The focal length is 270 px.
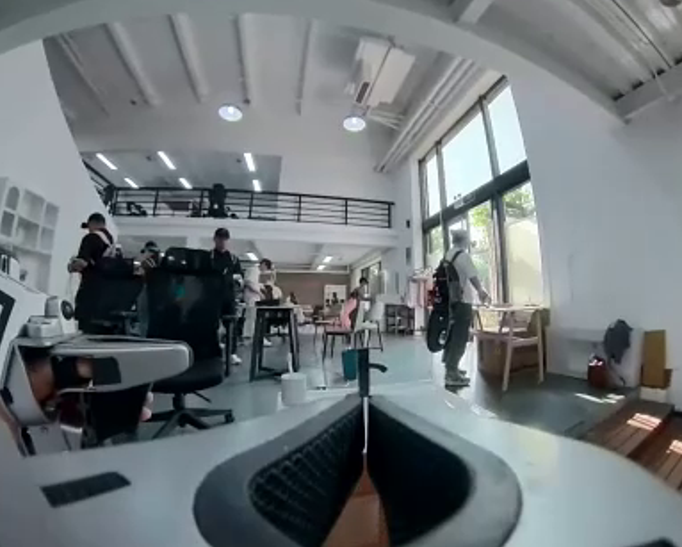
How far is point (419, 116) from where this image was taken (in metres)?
5.45

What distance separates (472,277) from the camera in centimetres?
262.6

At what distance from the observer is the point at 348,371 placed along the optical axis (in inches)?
113.49

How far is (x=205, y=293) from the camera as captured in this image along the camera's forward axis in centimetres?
180.1

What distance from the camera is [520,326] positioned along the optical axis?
2.76 meters

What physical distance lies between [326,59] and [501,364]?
699.7 centimetres

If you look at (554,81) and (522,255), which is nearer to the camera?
(554,81)

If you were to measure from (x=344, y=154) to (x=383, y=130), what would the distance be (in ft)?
5.12

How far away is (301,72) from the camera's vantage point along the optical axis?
5.78 m

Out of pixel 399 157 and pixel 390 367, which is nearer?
pixel 390 367

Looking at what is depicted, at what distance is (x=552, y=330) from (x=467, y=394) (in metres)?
1.40

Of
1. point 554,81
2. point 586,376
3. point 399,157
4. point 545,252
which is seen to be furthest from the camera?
point 399,157

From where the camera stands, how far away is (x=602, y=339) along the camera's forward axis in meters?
1.92

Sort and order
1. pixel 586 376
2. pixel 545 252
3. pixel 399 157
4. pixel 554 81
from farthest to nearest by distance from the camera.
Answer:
1. pixel 399 157
2. pixel 545 252
3. pixel 586 376
4. pixel 554 81

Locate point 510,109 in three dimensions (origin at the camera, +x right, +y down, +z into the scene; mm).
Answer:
(2855, -2803, 3565)

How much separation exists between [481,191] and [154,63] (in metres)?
8.56

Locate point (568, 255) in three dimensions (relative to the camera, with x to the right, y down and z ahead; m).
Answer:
(2.625, -0.183, 2.460)

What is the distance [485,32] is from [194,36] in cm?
682.7

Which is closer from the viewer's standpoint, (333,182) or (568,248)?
(568,248)

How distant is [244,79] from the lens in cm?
581.3

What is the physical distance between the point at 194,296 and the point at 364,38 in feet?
17.26

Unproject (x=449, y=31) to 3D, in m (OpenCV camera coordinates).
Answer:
(0.649, -1.511, 1.212)

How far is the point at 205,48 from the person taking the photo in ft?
16.44
